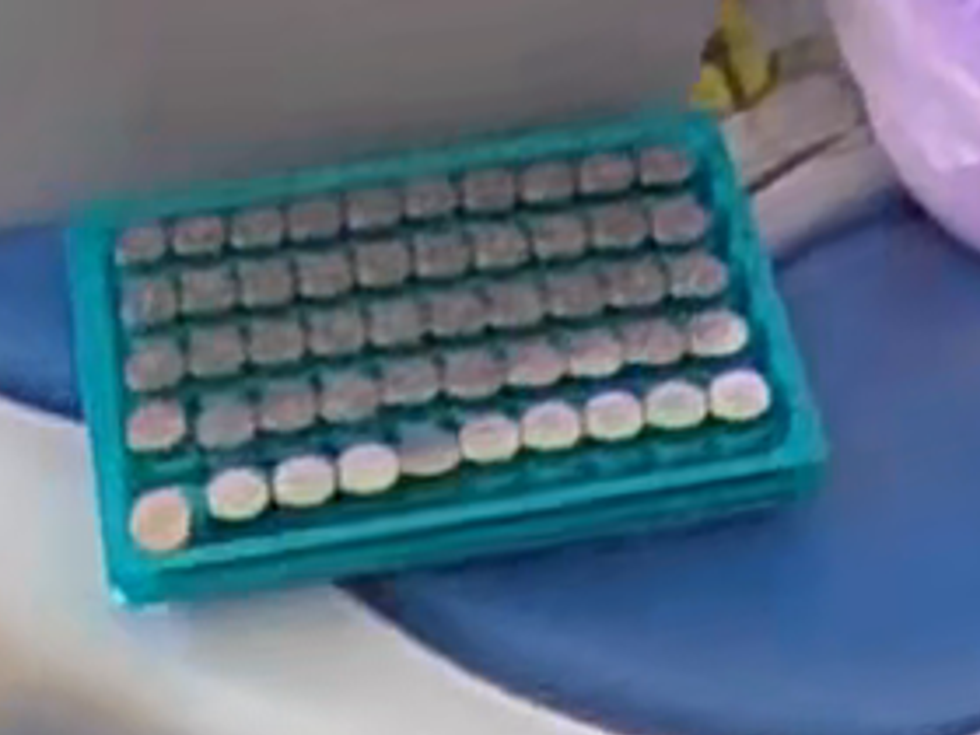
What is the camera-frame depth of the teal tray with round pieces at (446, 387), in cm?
49.3
